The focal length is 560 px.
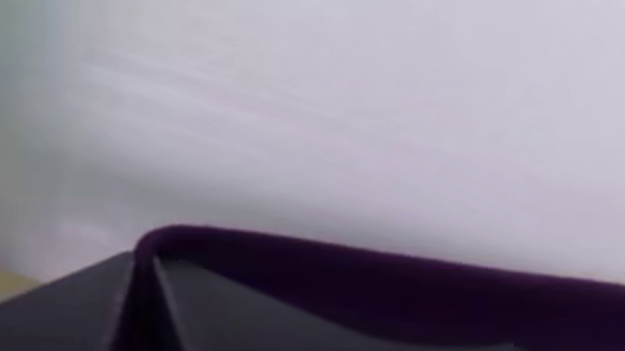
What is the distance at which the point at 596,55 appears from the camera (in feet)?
1.76

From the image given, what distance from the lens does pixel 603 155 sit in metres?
0.64

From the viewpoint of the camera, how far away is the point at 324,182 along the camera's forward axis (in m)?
0.59

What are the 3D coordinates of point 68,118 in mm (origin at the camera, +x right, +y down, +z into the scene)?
(-228, -53, 485)

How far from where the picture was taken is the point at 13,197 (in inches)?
21.10

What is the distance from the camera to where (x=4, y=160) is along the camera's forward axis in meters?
0.50

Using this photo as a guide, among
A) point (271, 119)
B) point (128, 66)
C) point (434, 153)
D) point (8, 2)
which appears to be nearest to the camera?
point (8, 2)

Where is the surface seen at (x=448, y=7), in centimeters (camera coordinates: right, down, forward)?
(12.8, -14.3, 47.3)

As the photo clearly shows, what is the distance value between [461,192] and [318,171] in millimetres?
181

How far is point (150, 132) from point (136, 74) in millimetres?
66

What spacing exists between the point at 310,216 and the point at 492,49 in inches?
10.42

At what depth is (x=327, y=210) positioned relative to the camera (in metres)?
0.62

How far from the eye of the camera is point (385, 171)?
0.59 m

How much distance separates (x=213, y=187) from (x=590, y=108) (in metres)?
0.44

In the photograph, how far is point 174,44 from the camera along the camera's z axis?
455mm

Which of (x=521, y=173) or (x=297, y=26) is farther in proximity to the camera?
(x=521, y=173)

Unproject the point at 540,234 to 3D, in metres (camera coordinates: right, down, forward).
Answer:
(0.317, 0.083, 0.716)

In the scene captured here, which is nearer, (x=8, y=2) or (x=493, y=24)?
(x=8, y=2)

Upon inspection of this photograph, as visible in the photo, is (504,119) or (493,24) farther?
(504,119)

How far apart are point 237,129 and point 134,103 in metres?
0.10

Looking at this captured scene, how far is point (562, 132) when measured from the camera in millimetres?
599

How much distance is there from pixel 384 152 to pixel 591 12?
0.870 ft

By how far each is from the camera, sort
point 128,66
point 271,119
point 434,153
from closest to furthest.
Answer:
point 128,66 → point 271,119 → point 434,153
